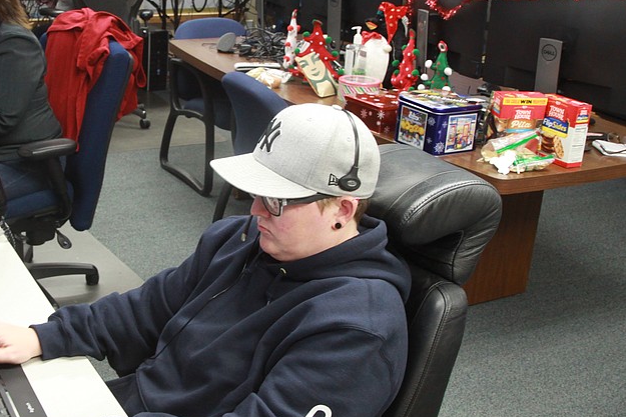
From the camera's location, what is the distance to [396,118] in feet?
10.2

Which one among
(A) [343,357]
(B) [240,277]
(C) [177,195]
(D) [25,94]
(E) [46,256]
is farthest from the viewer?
(C) [177,195]

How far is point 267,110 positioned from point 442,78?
2.56 feet

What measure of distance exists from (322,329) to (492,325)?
6.73ft

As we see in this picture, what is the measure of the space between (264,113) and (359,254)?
1651 mm

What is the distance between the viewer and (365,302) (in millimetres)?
1326

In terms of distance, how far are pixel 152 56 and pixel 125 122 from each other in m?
0.63

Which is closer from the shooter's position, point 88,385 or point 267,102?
point 88,385

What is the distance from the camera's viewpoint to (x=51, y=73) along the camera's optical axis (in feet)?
9.61

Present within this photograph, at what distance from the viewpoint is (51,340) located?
1449 mm

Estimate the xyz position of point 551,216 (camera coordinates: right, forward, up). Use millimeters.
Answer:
(1161, 4391, -38)

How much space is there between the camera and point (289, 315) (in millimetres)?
1356

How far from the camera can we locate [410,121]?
292 cm

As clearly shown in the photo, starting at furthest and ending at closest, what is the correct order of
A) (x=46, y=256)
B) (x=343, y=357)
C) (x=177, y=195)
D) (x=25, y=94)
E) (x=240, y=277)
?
(x=177, y=195)
(x=46, y=256)
(x=25, y=94)
(x=240, y=277)
(x=343, y=357)

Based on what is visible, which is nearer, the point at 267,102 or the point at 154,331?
the point at 154,331

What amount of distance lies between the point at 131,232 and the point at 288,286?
2451 mm

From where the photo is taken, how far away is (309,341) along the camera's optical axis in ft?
4.28

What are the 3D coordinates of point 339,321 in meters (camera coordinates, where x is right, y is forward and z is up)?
(0.04, 1.28, -0.17)

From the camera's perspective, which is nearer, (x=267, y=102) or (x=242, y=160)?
(x=242, y=160)

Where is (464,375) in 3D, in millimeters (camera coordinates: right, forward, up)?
(488, 2893, -547)

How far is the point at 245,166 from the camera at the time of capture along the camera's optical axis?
142cm

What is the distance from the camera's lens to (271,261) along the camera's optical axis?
148cm

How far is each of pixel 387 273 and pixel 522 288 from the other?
86.9 inches
